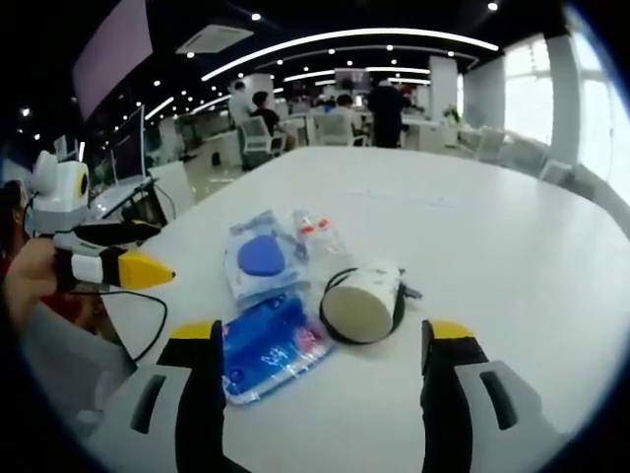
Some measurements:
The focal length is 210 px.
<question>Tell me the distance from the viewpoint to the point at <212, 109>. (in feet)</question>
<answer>14.5 ft or so.</answer>
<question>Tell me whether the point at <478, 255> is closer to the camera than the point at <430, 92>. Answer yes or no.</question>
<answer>yes</answer>
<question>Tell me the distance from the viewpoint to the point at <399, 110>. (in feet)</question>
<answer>Close to 7.1 ft.</answer>
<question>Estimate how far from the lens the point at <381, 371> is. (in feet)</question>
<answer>0.6 ft.</answer>
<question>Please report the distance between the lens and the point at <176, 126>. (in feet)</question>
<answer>Somewhere near 13.4 ft.</answer>
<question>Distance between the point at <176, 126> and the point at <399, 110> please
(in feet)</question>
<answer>The distance is about 17.5 ft.</answer>
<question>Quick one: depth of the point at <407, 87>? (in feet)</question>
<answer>Approximately 14.3 ft.</answer>
